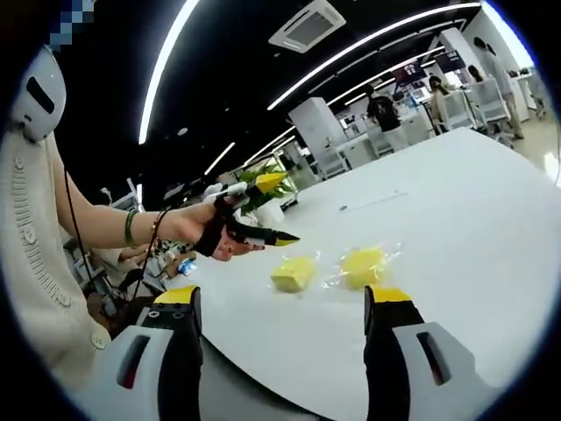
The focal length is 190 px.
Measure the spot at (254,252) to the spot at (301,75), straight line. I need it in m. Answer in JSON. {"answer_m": 4.16}
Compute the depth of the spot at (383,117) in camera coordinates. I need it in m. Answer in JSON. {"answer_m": 2.21}
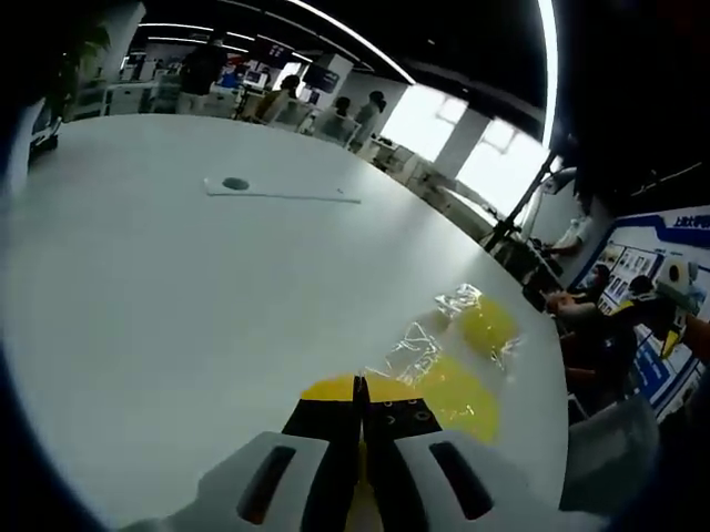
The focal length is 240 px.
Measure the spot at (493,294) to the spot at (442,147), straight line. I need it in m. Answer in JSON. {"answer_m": 5.01}
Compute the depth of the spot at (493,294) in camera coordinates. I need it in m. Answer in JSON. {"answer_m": 0.42}
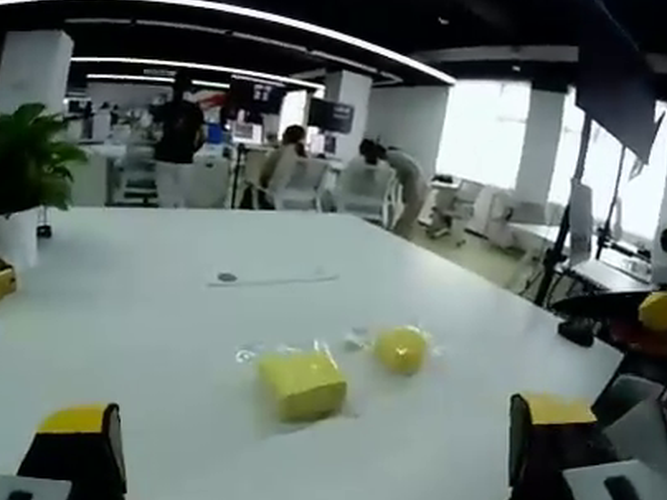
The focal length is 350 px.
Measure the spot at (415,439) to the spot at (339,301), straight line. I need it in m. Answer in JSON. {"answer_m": 0.35}
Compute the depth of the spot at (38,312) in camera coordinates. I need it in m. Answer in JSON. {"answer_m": 0.40}
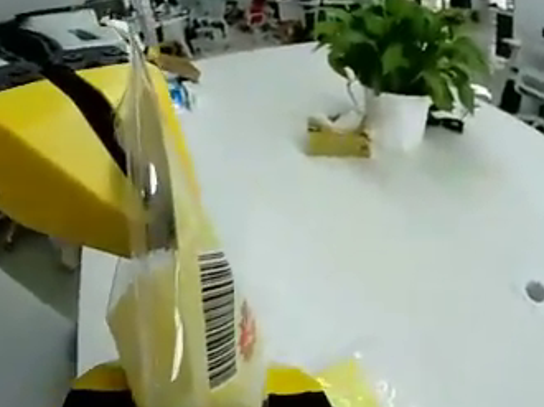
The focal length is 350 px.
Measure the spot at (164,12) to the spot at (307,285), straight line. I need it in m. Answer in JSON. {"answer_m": 6.19}
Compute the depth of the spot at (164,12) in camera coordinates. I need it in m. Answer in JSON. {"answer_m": 5.23}
